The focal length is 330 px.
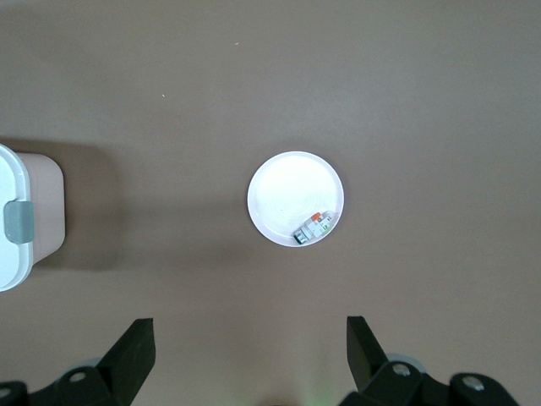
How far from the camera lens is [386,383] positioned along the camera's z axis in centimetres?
9.8

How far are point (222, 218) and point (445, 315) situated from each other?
504mm

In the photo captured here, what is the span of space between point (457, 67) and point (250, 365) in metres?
0.723

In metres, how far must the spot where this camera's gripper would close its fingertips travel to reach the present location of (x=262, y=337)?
0.568

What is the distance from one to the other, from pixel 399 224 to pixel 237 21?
0.493 meters

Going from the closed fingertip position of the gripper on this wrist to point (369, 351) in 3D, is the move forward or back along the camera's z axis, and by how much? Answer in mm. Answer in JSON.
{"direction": "back", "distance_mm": 47}

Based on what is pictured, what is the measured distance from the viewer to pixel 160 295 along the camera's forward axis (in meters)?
0.673

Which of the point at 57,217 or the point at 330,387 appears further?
the point at 330,387

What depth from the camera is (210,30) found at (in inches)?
23.43

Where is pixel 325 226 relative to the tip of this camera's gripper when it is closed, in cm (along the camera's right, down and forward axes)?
(11.3, -1.8, 46.0)

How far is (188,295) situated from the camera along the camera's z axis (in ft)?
2.207

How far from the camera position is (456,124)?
619mm

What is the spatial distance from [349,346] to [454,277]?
2.054 ft

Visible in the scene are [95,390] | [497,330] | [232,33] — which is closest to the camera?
[95,390]

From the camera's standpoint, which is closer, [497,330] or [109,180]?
[109,180]

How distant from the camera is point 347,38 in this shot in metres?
0.597

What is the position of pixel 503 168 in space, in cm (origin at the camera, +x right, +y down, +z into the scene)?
(45.0, -6.9, 63.1)

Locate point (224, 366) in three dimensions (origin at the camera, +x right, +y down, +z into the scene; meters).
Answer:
(-0.103, 0.348, 0.698)

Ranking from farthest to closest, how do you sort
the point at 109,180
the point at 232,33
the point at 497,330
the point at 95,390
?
1. the point at 497,330
2. the point at 109,180
3. the point at 232,33
4. the point at 95,390

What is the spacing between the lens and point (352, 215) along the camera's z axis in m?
0.646

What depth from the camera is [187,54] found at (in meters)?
0.601

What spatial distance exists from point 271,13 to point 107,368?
628mm

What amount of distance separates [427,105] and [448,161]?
11.7 cm

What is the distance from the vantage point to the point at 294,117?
0.619 meters

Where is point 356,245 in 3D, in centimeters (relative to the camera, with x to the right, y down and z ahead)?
(16.8, 8.3, 65.6)

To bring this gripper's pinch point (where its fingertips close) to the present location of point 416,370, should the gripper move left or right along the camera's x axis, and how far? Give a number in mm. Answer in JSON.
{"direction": "right", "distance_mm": 57}

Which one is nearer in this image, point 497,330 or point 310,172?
point 310,172
